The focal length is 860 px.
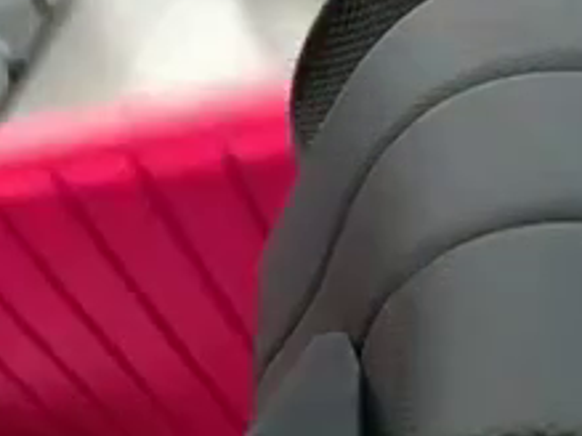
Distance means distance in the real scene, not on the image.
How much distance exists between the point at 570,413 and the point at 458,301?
0.059 feet

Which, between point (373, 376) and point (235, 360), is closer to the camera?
point (373, 376)

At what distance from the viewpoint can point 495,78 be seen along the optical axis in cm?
10.7

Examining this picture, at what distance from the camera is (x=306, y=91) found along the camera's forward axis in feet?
0.564

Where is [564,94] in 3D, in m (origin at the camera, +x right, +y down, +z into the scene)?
(0.032, -0.015, 0.102)

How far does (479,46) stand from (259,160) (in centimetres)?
15.5

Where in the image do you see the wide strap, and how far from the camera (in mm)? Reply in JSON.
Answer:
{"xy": [551, 416], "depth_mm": 74}

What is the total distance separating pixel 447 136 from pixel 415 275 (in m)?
0.019

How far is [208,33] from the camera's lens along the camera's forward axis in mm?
2329

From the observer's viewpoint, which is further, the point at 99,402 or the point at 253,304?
the point at 99,402

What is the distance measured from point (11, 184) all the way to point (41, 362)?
11.6cm

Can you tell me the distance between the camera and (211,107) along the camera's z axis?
0.267 m

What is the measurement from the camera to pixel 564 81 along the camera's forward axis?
0.340 feet

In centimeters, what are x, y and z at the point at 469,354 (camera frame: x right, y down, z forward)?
(1.7, 1.3, 8.2)

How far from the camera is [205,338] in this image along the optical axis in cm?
34.7

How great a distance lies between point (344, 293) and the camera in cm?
10.8

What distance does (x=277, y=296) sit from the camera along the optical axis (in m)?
0.131

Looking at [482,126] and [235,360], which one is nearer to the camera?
[482,126]
